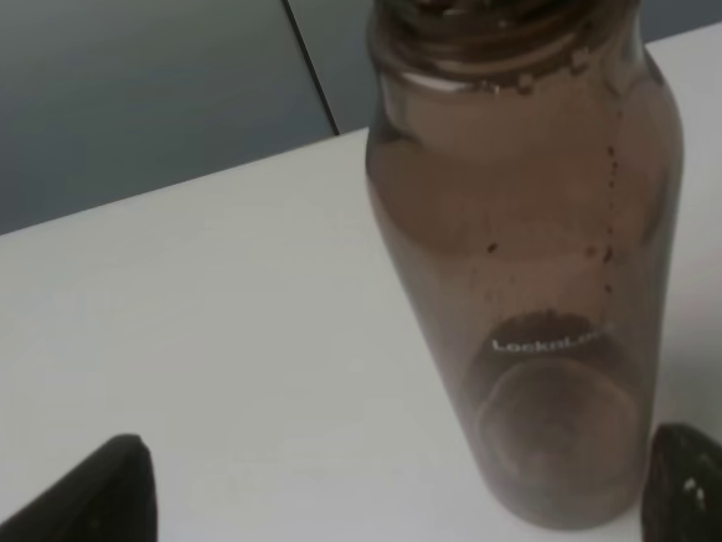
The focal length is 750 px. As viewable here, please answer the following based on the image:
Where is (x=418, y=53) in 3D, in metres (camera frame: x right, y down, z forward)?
(0.009, -0.035, 0.122)

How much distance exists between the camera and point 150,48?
0.477m

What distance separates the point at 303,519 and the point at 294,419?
0.043m

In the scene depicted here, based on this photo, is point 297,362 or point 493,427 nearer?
point 493,427

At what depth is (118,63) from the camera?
483 millimetres

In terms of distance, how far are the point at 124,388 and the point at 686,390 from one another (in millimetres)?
242

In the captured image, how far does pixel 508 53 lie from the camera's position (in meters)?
0.117

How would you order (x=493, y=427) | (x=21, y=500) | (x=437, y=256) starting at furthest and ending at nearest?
(x=21, y=500)
(x=493, y=427)
(x=437, y=256)

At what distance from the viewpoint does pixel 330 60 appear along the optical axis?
495 mm

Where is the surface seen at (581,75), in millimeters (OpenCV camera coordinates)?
(35, -32, 122)

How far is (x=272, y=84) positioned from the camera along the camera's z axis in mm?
505

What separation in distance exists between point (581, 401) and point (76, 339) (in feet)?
0.889

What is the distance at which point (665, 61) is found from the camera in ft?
1.285

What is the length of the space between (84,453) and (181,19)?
26.7cm

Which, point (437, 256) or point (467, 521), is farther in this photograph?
point (467, 521)

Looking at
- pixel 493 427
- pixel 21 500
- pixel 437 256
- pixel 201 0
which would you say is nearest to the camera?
pixel 437 256

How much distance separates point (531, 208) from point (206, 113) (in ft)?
1.353

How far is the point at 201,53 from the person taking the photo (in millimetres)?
484

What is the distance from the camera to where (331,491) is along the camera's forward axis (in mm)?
298

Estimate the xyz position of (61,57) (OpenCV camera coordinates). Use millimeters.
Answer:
(-187, -133, 476)

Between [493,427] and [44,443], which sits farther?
[44,443]

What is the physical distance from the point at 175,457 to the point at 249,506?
0.044m

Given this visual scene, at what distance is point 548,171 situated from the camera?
135 mm
